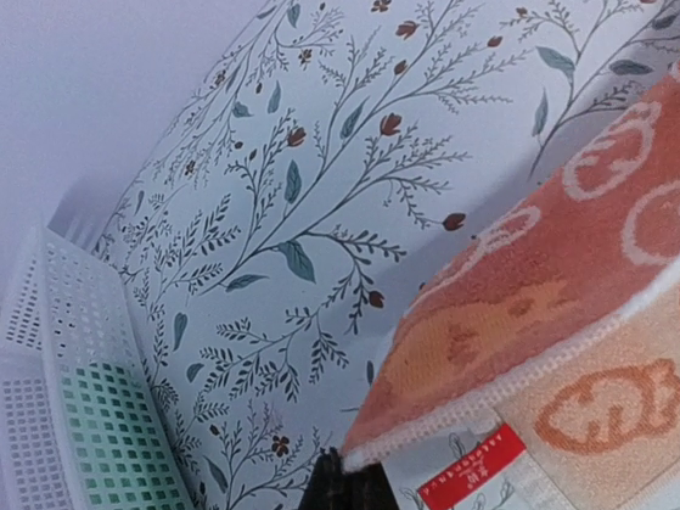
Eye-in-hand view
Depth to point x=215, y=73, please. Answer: The camera is 369 millimetres from point x=215, y=73.
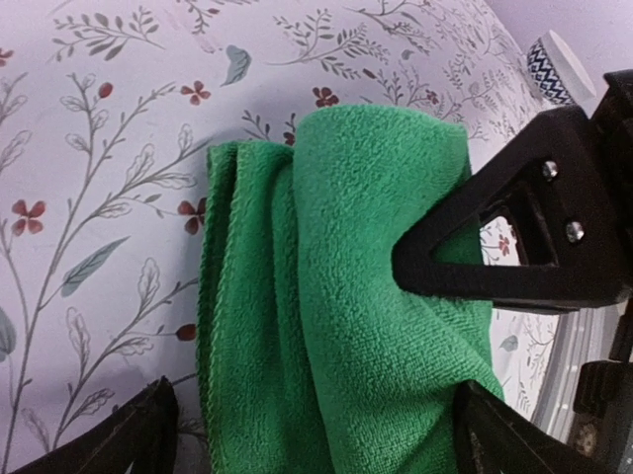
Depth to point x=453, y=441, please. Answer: The camera is 85 millimetres from point x=453, y=441.
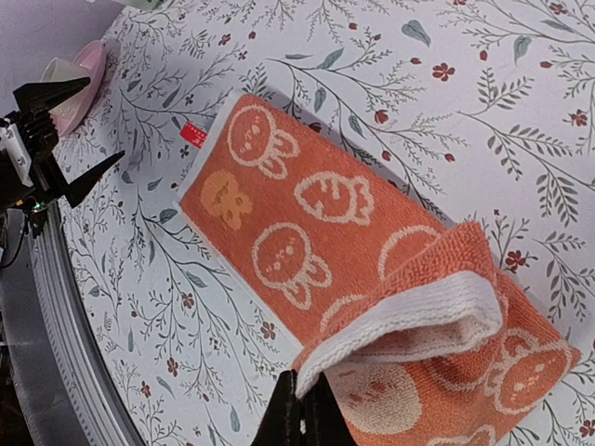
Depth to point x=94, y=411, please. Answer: The camera is 327 millimetres from point x=94, y=411.
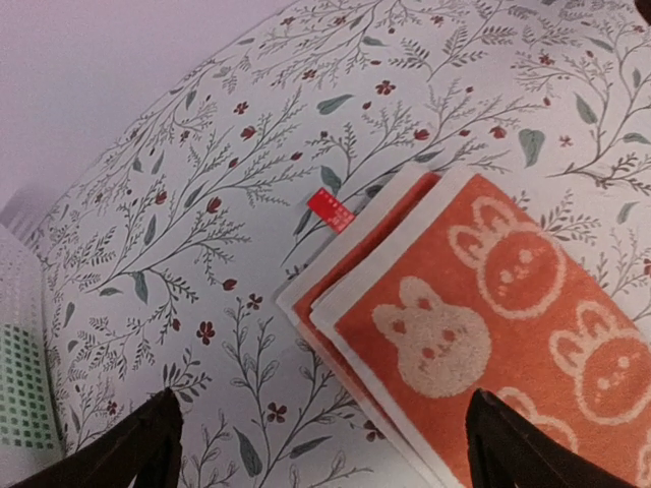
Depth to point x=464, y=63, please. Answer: The camera is 246 millimetres from point x=464, y=63.
